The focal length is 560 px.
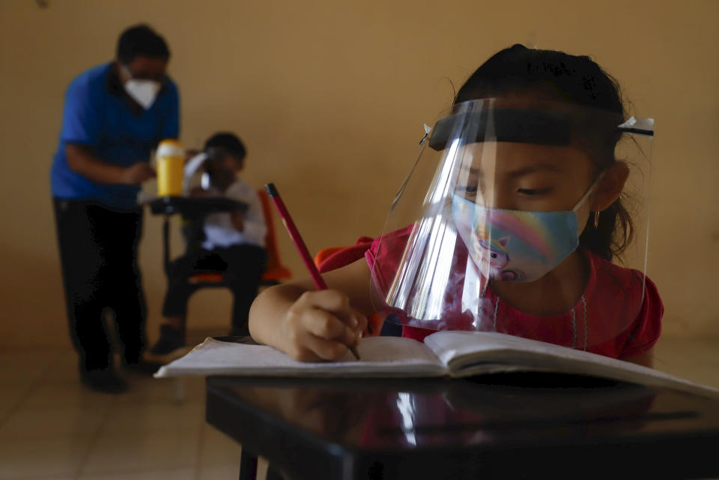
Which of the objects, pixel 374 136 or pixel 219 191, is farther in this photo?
pixel 374 136

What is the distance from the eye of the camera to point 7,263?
279 centimetres

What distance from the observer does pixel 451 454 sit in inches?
10.9

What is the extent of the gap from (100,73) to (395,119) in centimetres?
162

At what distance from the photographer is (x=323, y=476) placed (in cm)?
28

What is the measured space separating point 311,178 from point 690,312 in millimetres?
2459

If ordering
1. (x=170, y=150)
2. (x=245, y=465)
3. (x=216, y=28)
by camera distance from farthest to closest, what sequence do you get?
(x=216, y=28), (x=170, y=150), (x=245, y=465)

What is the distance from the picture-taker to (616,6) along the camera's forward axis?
345cm

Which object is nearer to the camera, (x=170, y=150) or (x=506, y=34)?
(x=170, y=150)

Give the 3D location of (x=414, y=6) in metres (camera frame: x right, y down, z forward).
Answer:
(0.32, -1.34, 3.24)

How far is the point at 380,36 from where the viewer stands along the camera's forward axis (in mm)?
3209

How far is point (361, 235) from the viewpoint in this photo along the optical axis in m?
3.24

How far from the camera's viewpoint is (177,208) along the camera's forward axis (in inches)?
84.0

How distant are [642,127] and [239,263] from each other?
2.02 metres

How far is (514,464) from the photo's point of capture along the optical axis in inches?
11.3

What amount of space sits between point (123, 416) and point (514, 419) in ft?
5.95

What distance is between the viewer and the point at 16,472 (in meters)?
1.44

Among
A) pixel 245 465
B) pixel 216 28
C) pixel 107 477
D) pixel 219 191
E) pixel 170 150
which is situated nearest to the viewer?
pixel 245 465

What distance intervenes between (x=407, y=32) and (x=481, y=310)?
2.97 meters

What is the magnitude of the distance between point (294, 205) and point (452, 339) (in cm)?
273

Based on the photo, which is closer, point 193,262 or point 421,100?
point 193,262

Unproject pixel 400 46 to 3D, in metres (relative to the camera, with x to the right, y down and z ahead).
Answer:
(0.23, -1.11, 3.23)

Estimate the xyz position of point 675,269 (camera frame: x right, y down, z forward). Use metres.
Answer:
(1.94, 0.18, 3.46)
